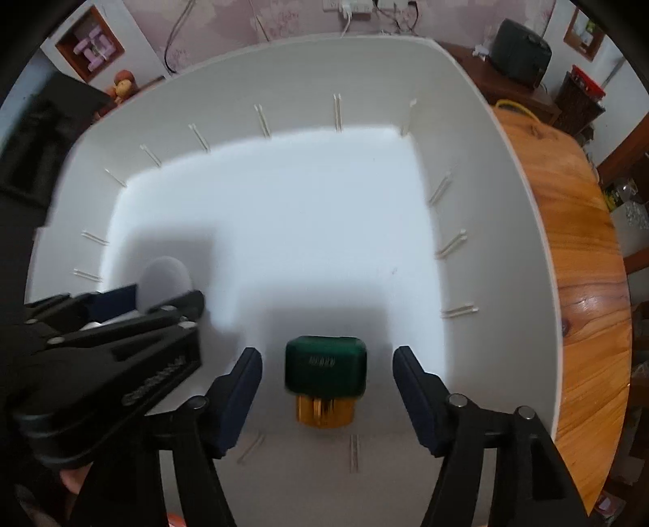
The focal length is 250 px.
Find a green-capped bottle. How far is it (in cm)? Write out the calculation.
Position in the image: (325, 381)
Endpoints: (284, 381), (366, 383)
Size in pixels = sqrt((366 - 284)^2 + (383 - 381)^2) = 82 px
Physical size: about 3.6 cm
Distance from the camera = focal length * physical size / size in pixels = 250 * 3.6 / 82 = 11.0 cm
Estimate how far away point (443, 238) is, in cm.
14.1
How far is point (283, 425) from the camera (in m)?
0.13
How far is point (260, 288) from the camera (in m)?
0.15
